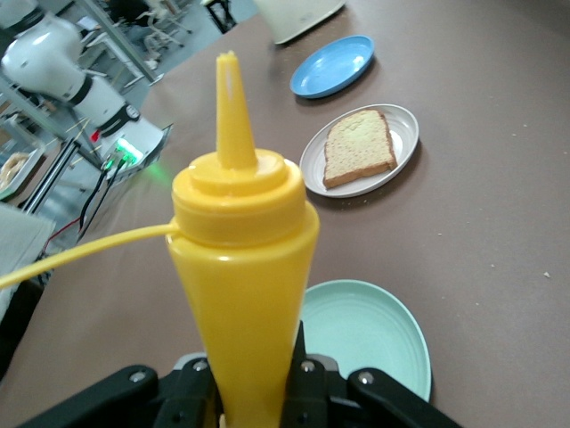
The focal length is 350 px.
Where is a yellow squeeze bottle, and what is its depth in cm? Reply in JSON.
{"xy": [246, 222], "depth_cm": 8.5}
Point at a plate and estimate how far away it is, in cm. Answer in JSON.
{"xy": [357, 325], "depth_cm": 39.0}
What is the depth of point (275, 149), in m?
0.71
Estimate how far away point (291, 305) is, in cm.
10.2
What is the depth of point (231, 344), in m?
0.10
